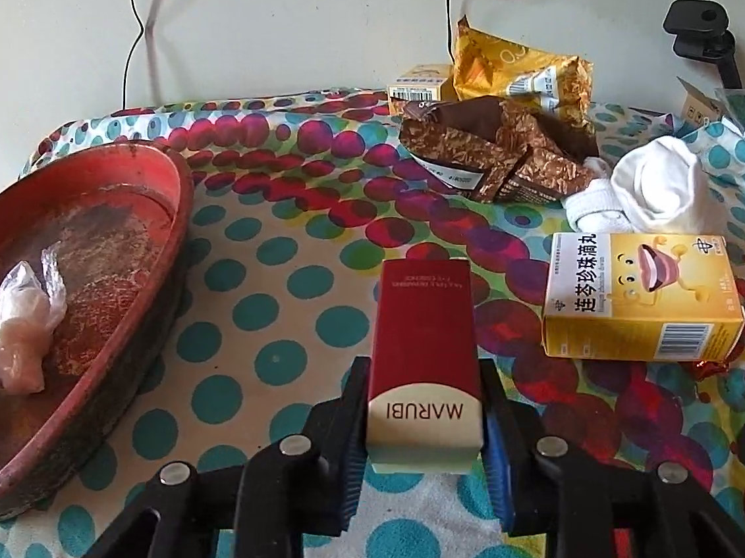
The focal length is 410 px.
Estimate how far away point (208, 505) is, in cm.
6.2
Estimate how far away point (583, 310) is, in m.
0.148
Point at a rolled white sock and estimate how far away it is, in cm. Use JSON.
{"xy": [654, 182], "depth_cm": 17.2}
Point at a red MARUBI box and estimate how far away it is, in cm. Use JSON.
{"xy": [423, 333], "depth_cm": 10.8}
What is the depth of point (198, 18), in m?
0.343
